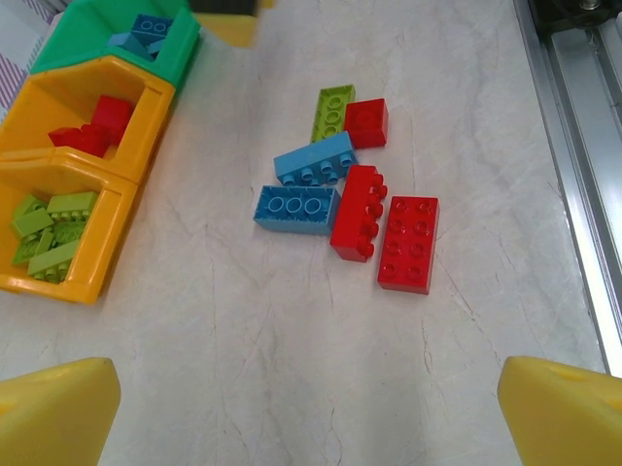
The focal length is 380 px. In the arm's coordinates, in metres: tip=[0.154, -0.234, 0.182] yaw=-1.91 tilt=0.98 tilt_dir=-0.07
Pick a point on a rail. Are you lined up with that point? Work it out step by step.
Rail: pixel (583, 117)
Where the gripper would land, going straight down: (411, 405)
Gap right in the image ≈ 0.142 m
Gap up in the image ≈ 0.178 m
Image right, in the arm's axes = (cos(yaw), sin(yaw)) = (cos(-1.91), sin(-1.91)) = (-0.333, -0.943)
Image up, in the arm's axes = (-sin(yaw), cos(yaw)) = (0.943, -0.333)
Move = gap right · image right + gap up · image up = 0.142 · (-0.333, -0.943) + 0.178 · (0.943, -0.333) = (0.121, -0.193) m
New position = tip + move = (0.154, -0.234) + (0.121, -0.193) = (0.275, -0.427) m
Distance to move = √(0.121² + (-0.193)²) = 0.228 m
Lined up (within 0.02 m)? 0.228 ≥ 0.02, so no
